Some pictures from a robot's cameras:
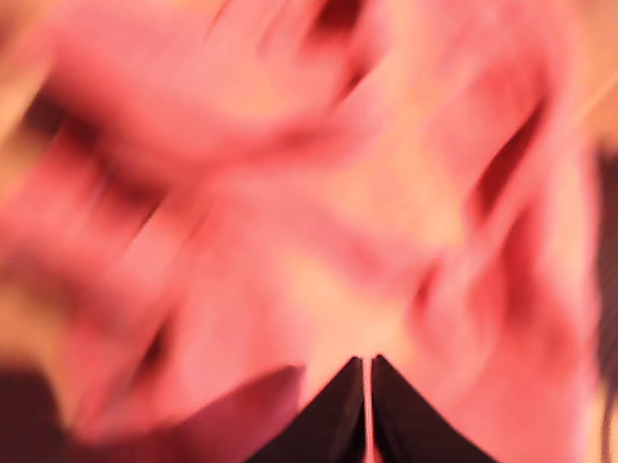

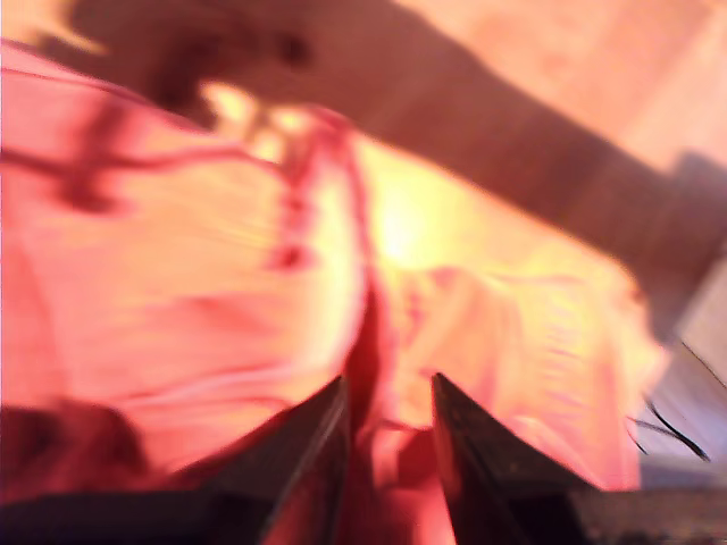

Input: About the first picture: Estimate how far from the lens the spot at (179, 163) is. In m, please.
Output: 0.208
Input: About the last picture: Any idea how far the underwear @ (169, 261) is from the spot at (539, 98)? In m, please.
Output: 0.184
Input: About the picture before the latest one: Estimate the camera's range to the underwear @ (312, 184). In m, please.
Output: 0.217
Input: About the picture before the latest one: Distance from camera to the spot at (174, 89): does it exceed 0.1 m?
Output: Yes
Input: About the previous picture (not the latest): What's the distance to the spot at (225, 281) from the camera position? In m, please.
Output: 0.204
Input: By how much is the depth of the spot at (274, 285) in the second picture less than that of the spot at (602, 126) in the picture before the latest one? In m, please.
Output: 0.065
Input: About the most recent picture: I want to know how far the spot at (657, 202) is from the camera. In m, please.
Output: 0.268
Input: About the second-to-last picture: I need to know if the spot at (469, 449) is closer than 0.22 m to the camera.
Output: Yes
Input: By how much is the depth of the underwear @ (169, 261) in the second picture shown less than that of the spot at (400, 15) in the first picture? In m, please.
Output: 0.057
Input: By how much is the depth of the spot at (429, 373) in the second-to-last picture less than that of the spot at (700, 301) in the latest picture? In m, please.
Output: 0.054
